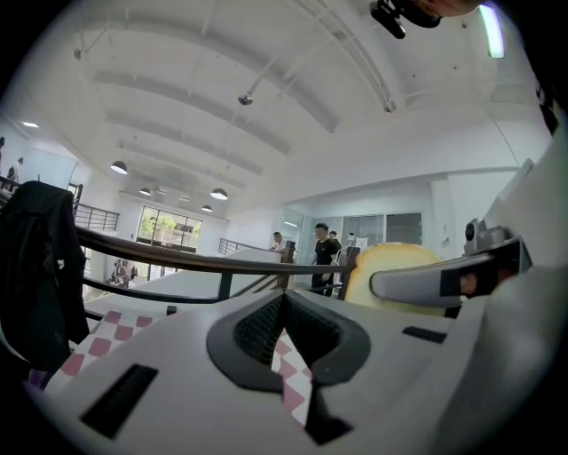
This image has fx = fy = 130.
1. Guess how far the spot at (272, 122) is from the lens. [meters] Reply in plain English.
Along the camera's viewing axis, the spot at (272, 122) is 2.522 m out.
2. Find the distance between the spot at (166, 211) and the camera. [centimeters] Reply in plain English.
The spot at (166, 211) appears at a camera distance of 509.4 cm.
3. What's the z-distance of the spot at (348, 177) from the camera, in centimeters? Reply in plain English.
The spot at (348, 177) sits 189.7 cm from the camera.
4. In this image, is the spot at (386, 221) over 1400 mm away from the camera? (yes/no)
Yes.
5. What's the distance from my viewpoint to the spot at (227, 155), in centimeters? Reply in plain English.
From the lens, the spot at (227, 155) is about 373.9 cm away.
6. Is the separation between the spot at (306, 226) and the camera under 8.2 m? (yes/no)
Yes.
